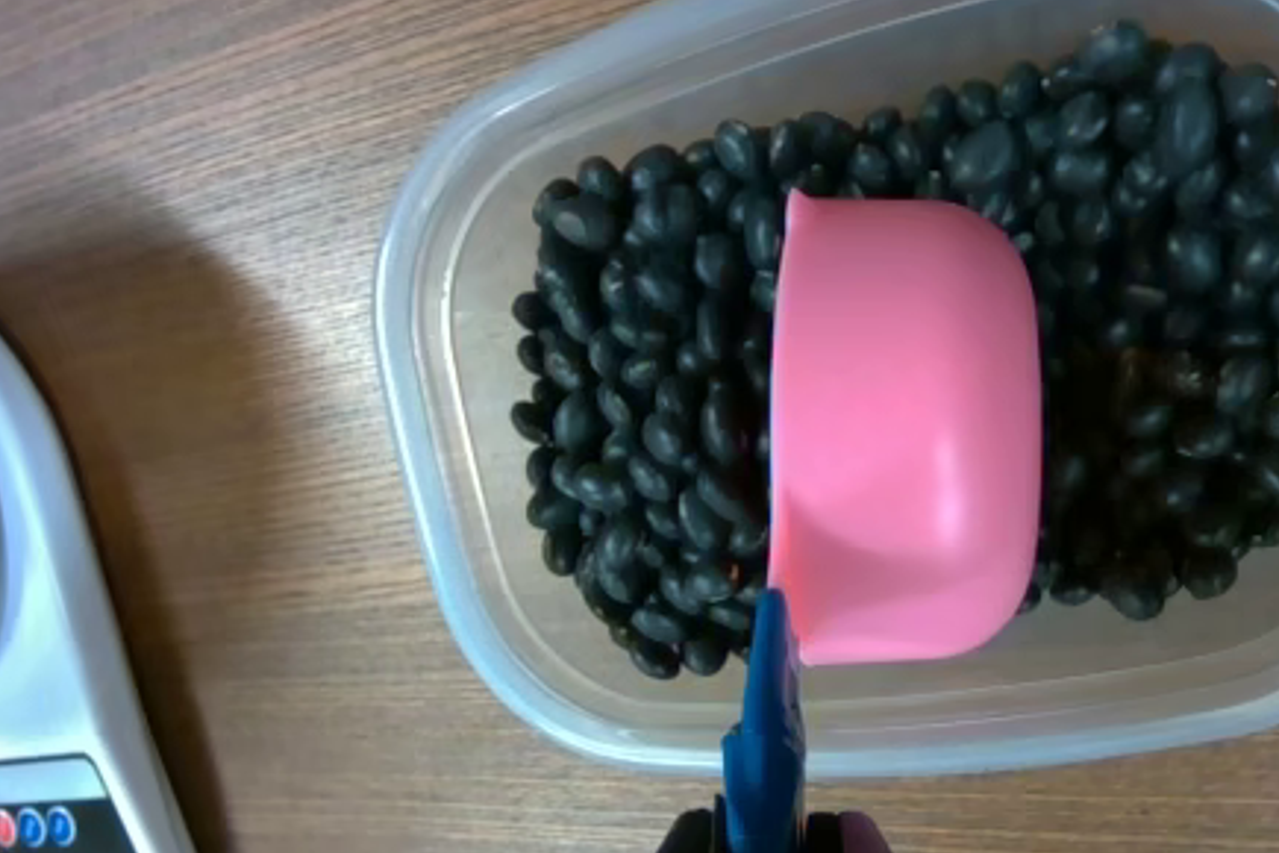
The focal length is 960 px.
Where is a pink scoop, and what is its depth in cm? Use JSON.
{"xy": [901, 425], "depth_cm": 13.0}
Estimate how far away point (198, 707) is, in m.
0.295
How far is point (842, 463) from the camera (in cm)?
13.1
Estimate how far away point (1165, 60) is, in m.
0.141
